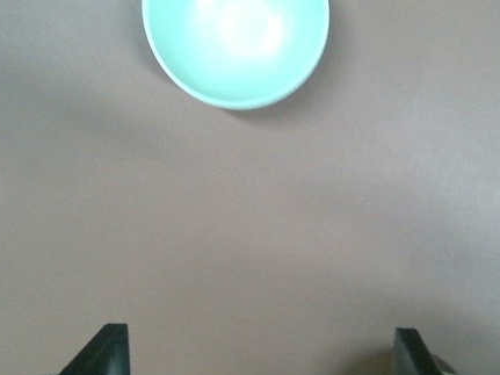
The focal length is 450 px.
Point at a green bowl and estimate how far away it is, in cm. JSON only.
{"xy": [236, 14], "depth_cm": 36.8}
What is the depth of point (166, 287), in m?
0.423
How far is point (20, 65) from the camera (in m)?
0.378
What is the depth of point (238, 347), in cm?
43.9
